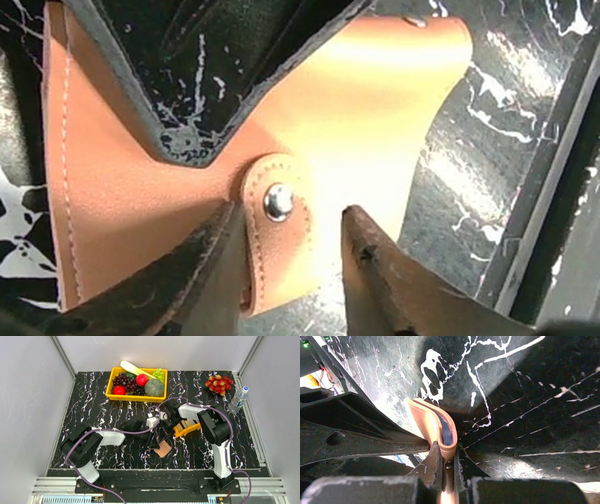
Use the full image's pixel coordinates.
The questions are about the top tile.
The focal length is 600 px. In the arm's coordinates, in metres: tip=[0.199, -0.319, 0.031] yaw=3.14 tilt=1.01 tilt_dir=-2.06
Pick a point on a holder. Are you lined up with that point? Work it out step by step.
Holder: pixel (128, 183)
Going straight down, the gripper lands at: (281, 217)
Gap right in the picture: about -0.038 m
Gap up in the picture: about 0.010 m
Picture right, in the arm's axes = (cos(yaw), sin(yaw)) = (cos(3.14), sin(3.14)) = (-1.000, 0.002)
Picture up, in the arm's axes = (-sin(yaw), cos(yaw)) = (-0.002, -1.000)
Move = gap right * picture right + gap up * picture up = -0.038 * (-1.000, 0.002) + 0.010 * (-0.002, -1.000) = (0.038, -0.010) m
New position = tip + move = (0.199, -0.319) + (0.038, -0.010) = (0.237, -0.329) m
Length of the move = sqrt(0.038^2 + (-0.010)^2) = 0.039 m
Lined up (within 0.02 m)? 0.039 >= 0.02, so no
